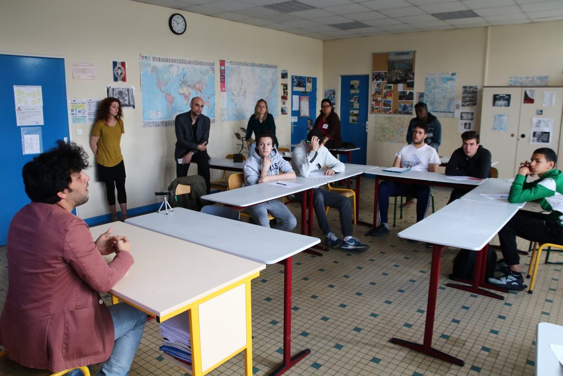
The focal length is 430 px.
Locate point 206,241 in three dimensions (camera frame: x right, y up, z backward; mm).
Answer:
(-417, -300, -2400)

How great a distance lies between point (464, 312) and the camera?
10.4 ft

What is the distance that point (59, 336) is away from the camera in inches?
63.6

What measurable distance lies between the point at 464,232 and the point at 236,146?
16.4ft

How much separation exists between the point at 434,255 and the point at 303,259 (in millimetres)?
1868

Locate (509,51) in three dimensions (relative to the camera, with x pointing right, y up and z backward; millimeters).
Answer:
(3673, 2198, -6957)

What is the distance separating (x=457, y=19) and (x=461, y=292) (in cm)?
477

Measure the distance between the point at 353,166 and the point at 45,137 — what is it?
11.8 ft

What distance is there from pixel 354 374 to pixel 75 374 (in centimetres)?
145

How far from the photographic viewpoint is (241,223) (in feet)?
9.14

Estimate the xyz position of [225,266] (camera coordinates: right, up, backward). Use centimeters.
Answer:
(-26, -37, -201)

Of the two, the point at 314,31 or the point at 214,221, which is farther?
the point at 314,31

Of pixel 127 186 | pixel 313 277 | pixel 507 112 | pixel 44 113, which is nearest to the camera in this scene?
pixel 313 277

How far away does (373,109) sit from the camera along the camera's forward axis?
27.8 ft

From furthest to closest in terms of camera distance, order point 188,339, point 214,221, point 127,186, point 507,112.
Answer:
point 507,112 → point 127,186 → point 214,221 → point 188,339

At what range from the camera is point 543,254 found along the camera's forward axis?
434cm

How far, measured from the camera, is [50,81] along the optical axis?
477 centimetres

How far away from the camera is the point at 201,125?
5754 millimetres

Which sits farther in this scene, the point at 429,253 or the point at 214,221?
the point at 429,253

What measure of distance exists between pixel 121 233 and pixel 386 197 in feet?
10.5

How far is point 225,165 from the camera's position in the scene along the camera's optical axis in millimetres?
5395

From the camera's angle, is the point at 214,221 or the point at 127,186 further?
the point at 127,186

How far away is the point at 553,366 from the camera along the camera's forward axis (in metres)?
1.28
